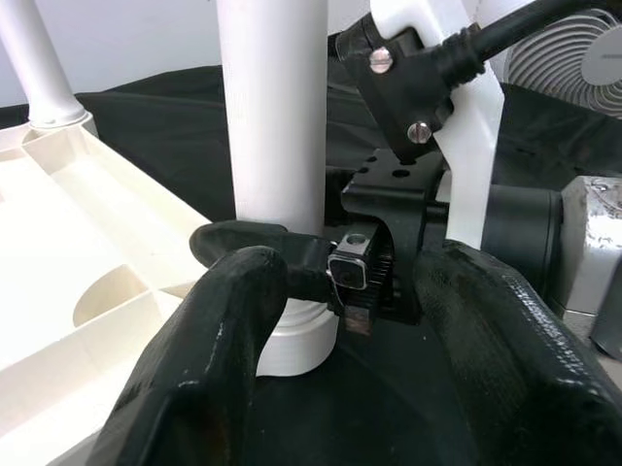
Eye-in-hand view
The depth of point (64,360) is 15.8 cm.
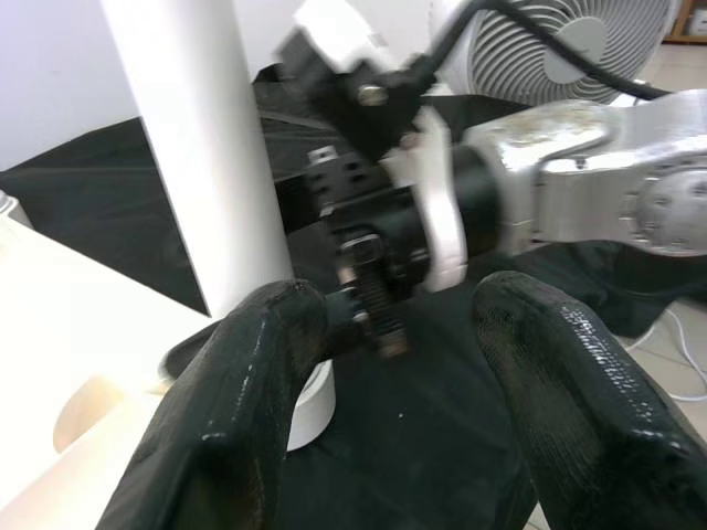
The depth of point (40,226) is 40.8 cm.
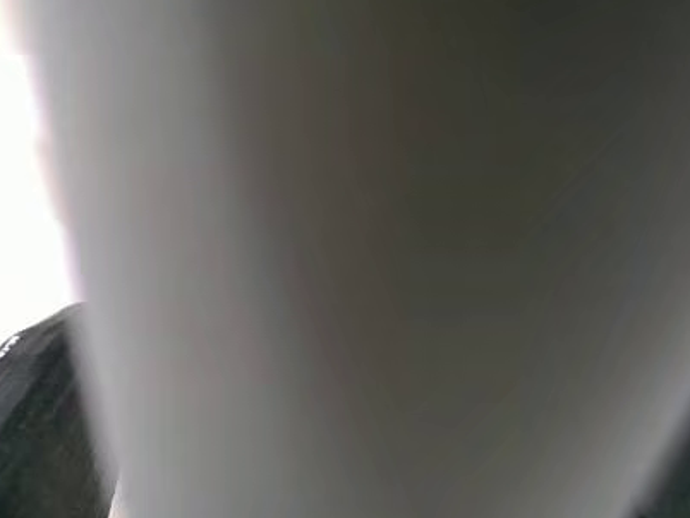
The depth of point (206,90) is 5.8 cm.
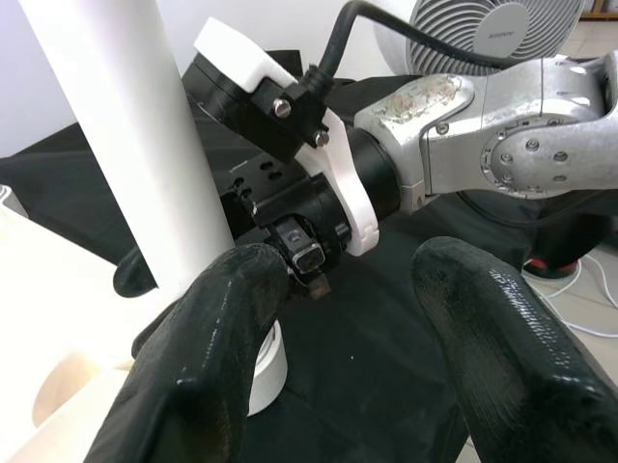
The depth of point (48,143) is 53.7 cm.
